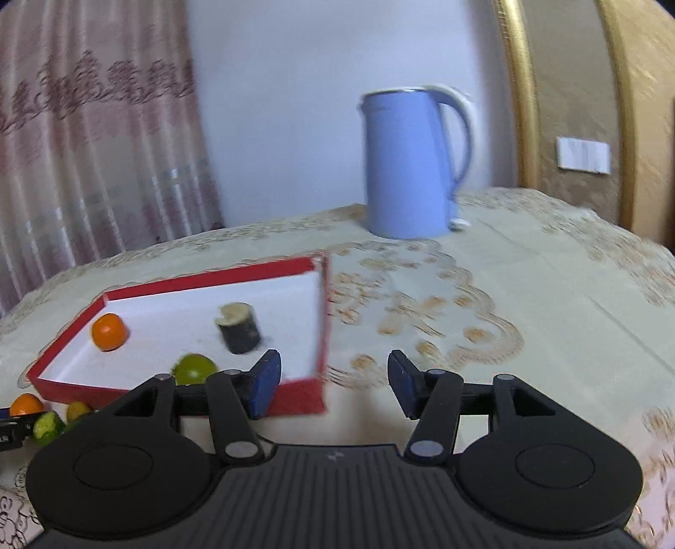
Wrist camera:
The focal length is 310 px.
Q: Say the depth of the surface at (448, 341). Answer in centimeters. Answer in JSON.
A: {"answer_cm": 24.6}
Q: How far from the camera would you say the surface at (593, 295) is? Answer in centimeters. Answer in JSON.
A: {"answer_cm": 25.4}
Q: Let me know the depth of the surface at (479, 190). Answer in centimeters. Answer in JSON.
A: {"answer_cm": 69.5}
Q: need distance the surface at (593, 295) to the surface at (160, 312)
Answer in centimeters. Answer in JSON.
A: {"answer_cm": 50.8}
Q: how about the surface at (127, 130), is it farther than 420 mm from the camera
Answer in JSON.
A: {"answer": true}
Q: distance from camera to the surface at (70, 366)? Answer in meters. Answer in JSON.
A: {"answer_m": 0.266}
